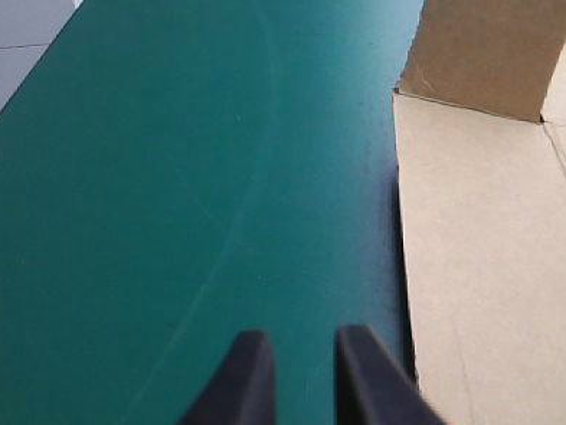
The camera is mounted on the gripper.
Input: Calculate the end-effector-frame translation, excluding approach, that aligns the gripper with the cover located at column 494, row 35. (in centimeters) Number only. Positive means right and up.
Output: [11.7, 1.0]
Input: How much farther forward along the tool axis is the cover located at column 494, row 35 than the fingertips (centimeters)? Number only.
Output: 32.3
